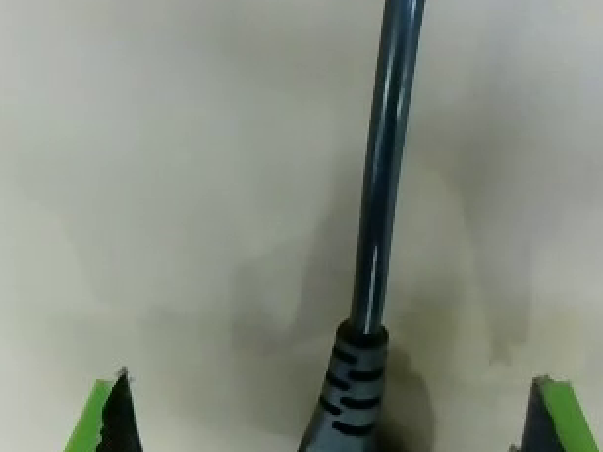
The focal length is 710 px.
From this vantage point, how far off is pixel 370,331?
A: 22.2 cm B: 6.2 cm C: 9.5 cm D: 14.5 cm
D

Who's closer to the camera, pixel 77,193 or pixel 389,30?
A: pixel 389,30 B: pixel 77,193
A

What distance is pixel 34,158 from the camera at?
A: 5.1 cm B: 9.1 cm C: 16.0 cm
C

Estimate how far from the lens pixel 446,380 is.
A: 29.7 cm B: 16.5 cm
B

